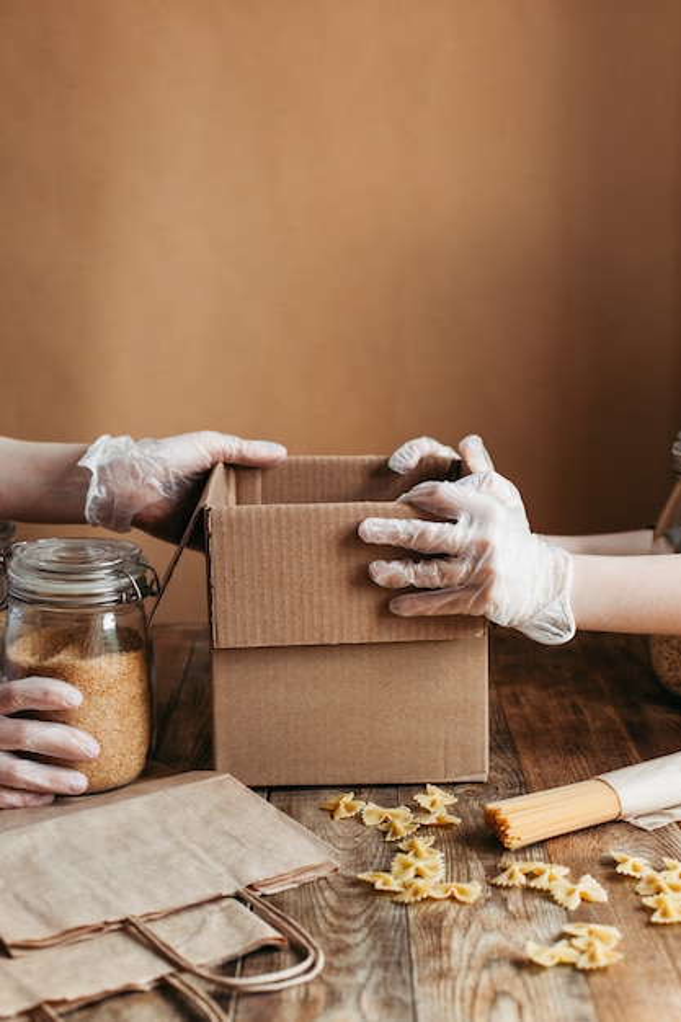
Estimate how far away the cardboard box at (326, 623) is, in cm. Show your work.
Endpoints: (347, 457), (347, 786)
Real span ≈ 31.4 cm
Apparent span = 786 - 457 = 329 px
Focal length ≈ 1170 px
Depth = focal length × real span / apparent span = 1170 × 31.4 / 329 = 111.7 cm
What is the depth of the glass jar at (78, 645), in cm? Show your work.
Endpoints: (99, 538), (88, 793)
Real span ≈ 24.0 cm
Apparent span = √((99 - 88)² + (793 - 538)²) = 255 px
Depth = focal length × real span / apparent span = 1170 × 24.0 / 255 = 110.1 cm
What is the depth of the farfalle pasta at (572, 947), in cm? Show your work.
Endpoints: (523, 952), (620, 952)
Real span ≈ 7.1 cm
Apparent span = 620 - 523 = 97 px
Depth = focal length × real span / apparent span = 1170 × 7.1 / 97 = 85.6 cm
